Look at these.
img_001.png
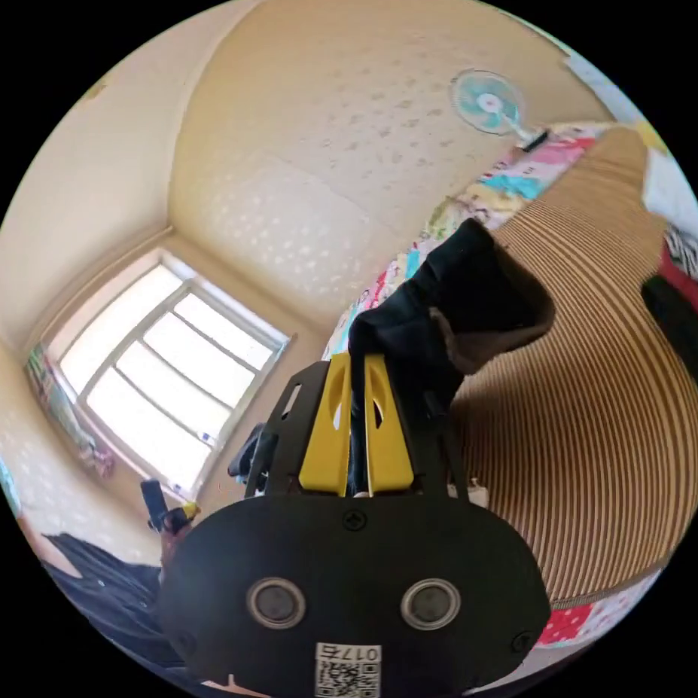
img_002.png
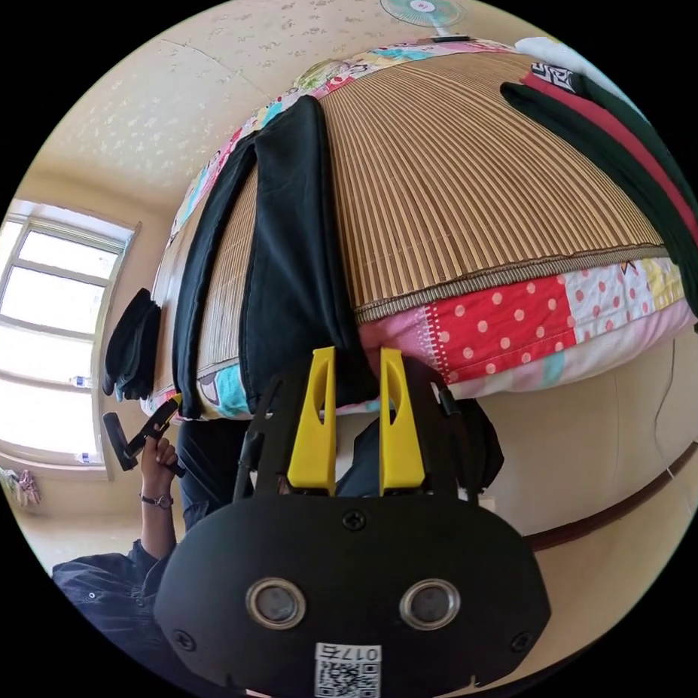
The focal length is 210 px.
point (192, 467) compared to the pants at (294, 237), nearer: pants at (294, 237)
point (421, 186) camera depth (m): 0.15
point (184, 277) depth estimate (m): 0.39
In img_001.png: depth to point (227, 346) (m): 2.25
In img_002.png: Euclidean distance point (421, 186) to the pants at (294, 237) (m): 0.13
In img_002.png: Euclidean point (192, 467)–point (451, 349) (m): 0.57
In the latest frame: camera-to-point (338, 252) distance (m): 0.17
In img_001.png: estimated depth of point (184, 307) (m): 2.41
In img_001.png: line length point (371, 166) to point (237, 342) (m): 2.21
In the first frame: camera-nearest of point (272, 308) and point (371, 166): point (371, 166)
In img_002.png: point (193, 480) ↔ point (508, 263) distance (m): 0.64
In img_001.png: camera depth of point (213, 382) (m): 2.07
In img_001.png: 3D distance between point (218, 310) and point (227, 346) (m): 0.49
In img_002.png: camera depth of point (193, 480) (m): 0.36
